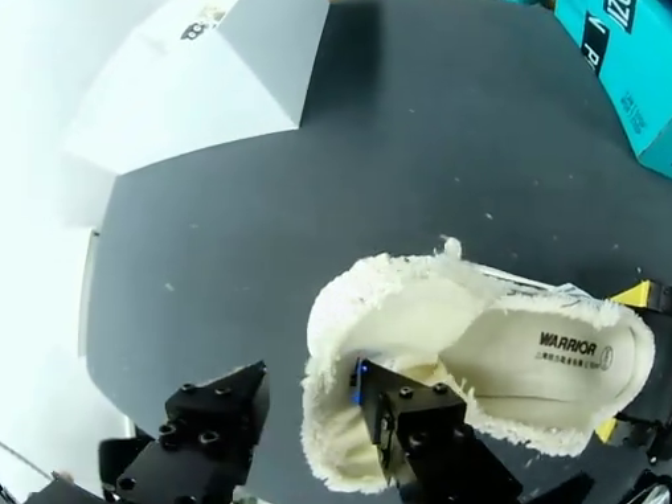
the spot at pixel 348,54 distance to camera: 28 cm.
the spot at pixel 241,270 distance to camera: 25 cm.
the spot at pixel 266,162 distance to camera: 27 cm.
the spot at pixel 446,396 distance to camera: 8 cm.
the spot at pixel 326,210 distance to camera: 24 cm.
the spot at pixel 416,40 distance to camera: 25 cm.
